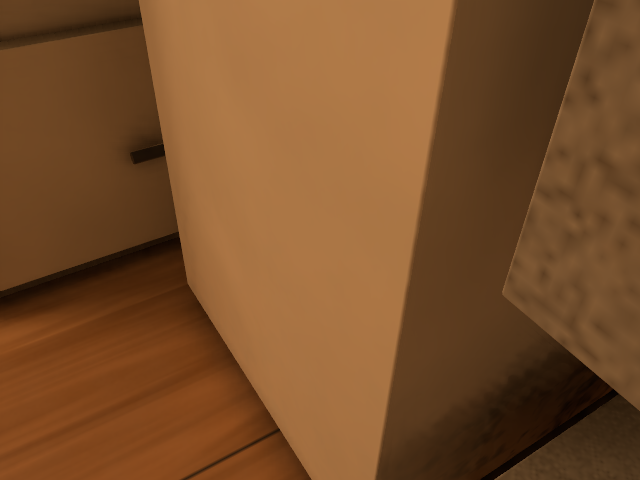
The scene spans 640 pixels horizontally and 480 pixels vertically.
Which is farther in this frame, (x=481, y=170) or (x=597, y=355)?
(x=481, y=170)

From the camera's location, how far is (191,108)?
0.502 m

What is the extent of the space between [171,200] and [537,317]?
652mm

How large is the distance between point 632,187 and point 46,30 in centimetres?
62.5

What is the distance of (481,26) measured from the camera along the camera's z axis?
0.712ft

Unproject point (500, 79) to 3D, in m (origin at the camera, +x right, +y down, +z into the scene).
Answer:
(0.075, -0.066, 0.240)

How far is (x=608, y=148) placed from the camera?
0.165m

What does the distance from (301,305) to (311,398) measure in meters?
0.098

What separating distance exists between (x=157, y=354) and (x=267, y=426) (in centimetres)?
16.9

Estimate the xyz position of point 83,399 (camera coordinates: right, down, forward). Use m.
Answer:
(-0.265, 0.178, 0.650)

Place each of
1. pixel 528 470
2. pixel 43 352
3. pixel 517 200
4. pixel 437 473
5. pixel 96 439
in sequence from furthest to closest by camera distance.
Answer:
pixel 43 352
pixel 96 439
pixel 437 473
pixel 528 470
pixel 517 200

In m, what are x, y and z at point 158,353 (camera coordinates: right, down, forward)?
(-0.195, 0.137, 0.702)

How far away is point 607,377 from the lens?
0.193m

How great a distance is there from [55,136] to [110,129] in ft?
0.201

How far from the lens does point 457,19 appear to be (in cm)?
20.9

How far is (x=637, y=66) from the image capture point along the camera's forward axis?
0.150 meters

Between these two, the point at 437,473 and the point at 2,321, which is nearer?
the point at 437,473

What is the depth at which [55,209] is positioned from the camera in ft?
2.329

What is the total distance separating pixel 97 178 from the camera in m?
0.717

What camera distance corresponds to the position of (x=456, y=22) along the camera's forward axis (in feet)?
0.686

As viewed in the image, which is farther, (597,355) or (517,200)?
(517,200)

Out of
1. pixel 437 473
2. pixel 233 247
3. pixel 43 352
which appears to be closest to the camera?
pixel 437 473

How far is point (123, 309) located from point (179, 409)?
17.9cm
